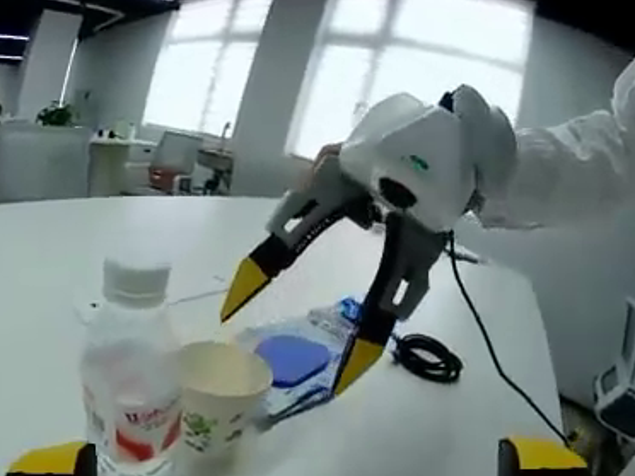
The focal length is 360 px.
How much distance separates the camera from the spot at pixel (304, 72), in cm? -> 292.2 cm.
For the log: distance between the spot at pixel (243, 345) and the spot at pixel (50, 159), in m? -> 1.414 m.
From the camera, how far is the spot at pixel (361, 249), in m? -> 1.094 m.
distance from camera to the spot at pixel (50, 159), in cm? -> 120.9 cm.
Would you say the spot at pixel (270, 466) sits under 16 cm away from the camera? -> No.
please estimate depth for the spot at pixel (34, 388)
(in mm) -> 231 mm.
